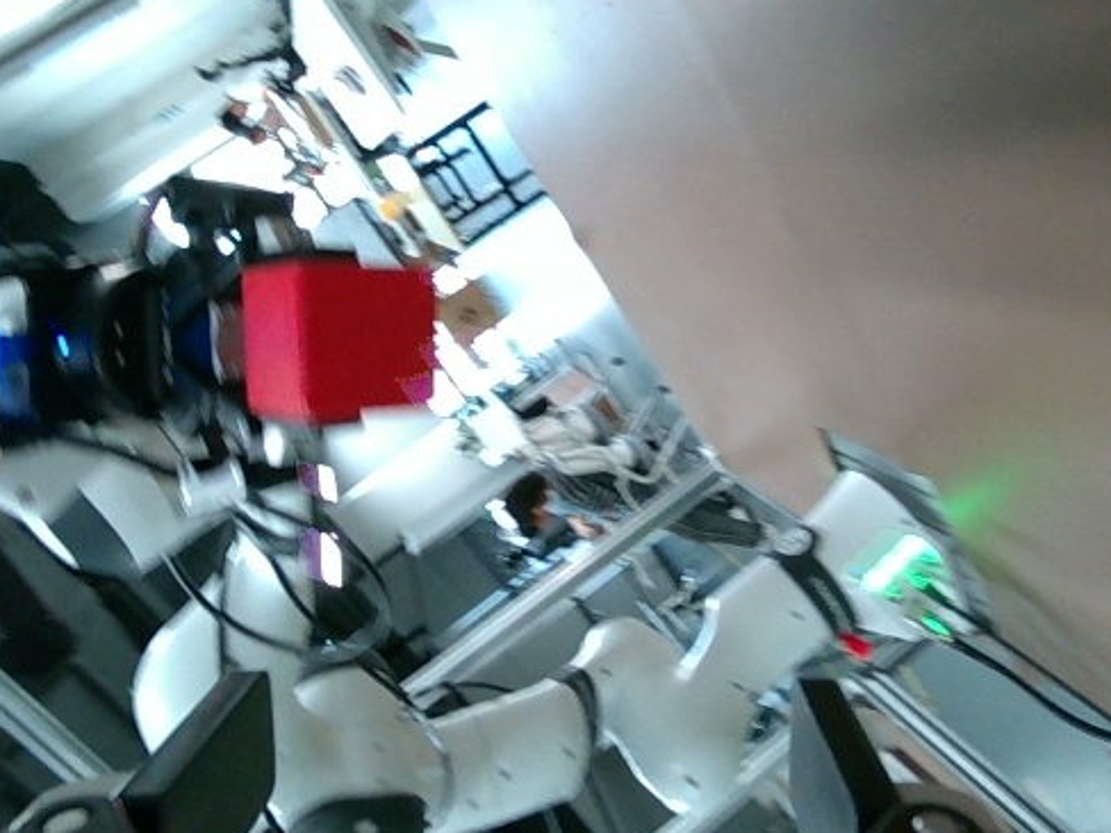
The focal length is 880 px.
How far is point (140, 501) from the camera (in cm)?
35.4
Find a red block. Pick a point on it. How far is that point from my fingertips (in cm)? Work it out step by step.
Where the fingertips would meet: at (542, 697), depth ≈ 16.4 cm
Red block: at (338, 328), depth ≈ 25.7 cm
Forward = object depth - fingertip depth = 25.7 - 16.4 = 9.3 cm
Right of the fingertips ≈ -6.6 cm
Down from the fingertips ≈ -7.4 cm
Total distance = √(forward² + right² + down²) = √(9.3² + (-6.6)² + (-7.4)²) = 13.6 cm
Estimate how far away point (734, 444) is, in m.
1.39
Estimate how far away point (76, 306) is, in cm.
31.7
